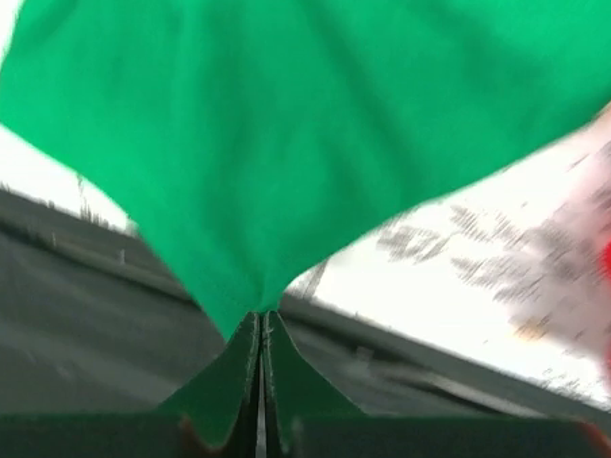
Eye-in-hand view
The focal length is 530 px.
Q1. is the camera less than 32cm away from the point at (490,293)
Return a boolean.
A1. true

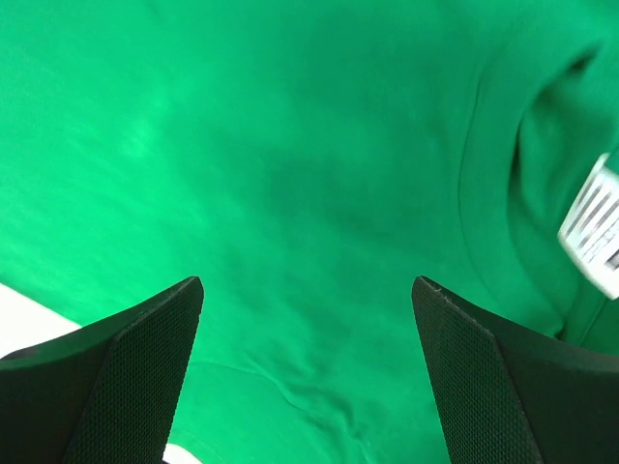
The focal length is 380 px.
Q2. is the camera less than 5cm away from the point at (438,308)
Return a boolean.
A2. false

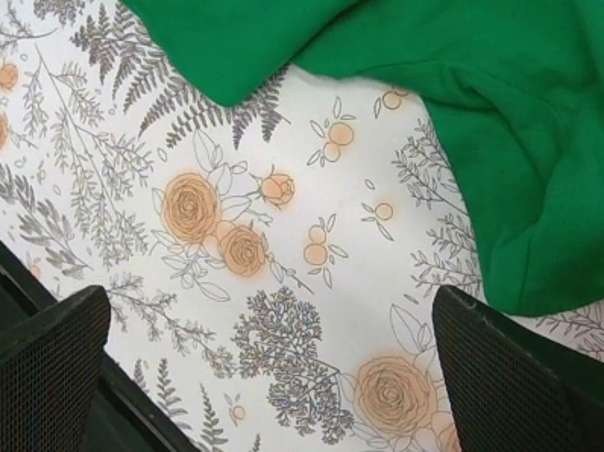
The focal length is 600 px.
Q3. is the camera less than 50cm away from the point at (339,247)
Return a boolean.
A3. true

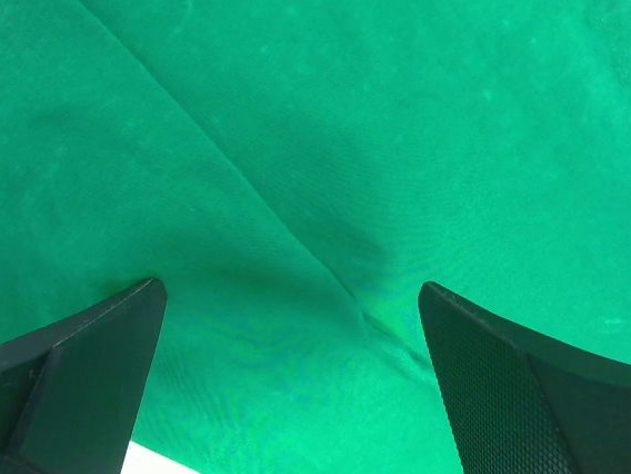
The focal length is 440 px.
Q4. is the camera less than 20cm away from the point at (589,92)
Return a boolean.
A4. true

